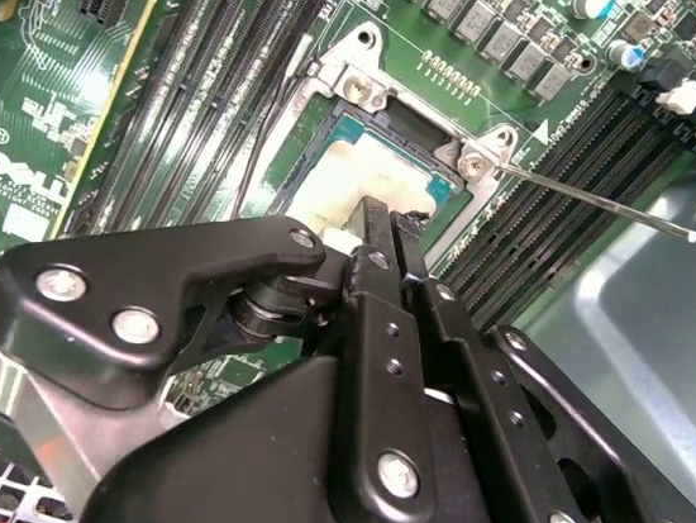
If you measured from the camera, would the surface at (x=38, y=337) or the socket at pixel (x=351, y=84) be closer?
The surface at (x=38, y=337) is the nearer one.
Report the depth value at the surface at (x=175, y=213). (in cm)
Approximately 17.2 cm.
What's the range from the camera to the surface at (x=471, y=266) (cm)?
It's roughly 19.0 cm from the lens.
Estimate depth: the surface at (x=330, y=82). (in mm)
Looks like 152 mm.
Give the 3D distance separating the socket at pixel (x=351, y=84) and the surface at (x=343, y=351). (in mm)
That's roughly 93 mm.
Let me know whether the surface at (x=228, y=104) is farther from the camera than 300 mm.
nope
